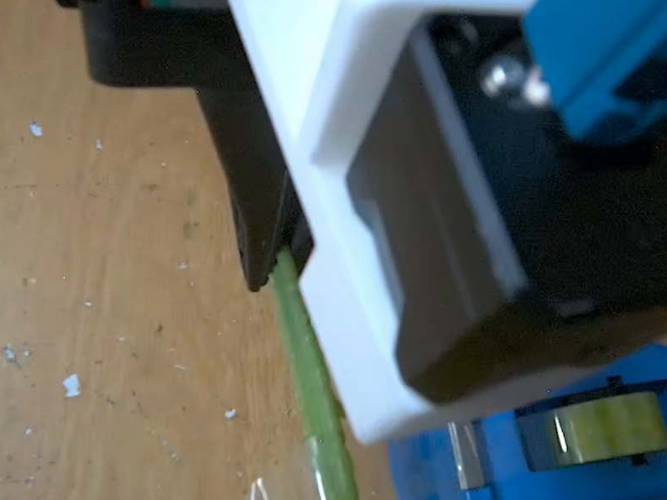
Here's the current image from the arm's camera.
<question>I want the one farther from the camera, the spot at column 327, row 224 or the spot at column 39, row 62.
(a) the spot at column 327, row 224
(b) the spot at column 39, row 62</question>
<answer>(b) the spot at column 39, row 62</answer>
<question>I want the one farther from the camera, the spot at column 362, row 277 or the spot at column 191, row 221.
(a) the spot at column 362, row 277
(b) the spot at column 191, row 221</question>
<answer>(b) the spot at column 191, row 221</answer>
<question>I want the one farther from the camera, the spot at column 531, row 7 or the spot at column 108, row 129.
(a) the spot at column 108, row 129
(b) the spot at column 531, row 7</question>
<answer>(a) the spot at column 108, row 129</answer>
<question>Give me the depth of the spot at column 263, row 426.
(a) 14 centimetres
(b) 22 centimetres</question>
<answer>(b) 22 centimetres</answer>
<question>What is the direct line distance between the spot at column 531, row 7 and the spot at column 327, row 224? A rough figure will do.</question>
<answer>3 centimetres</answer>
